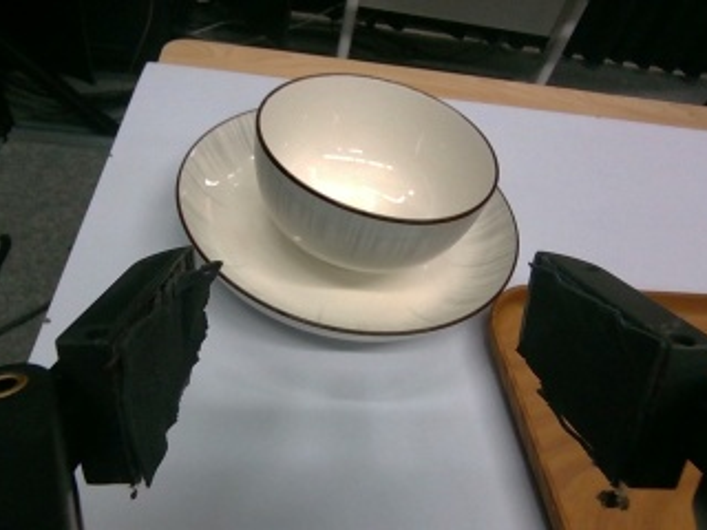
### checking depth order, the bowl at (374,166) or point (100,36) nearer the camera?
The bowl at (374,166)

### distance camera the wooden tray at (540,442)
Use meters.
0.214 m

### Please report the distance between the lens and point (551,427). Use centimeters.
22.1 cm

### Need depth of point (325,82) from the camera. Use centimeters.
25.3 cm

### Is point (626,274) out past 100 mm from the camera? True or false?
True

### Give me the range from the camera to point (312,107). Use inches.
10.0 in

